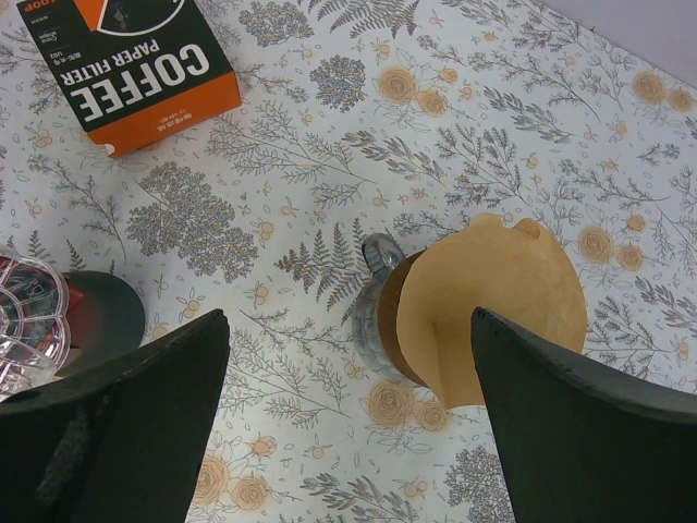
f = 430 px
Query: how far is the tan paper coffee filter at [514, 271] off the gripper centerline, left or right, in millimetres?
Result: Relative to the jaws, the side-to-side position of the tan paper coffee filter at [514, 271] is 89mm right.
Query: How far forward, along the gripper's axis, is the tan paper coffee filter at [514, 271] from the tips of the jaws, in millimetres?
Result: Only counting the approach direction, the tan paper coffee filter at [514, 271] is forward of the fingertip plane by 64mm.
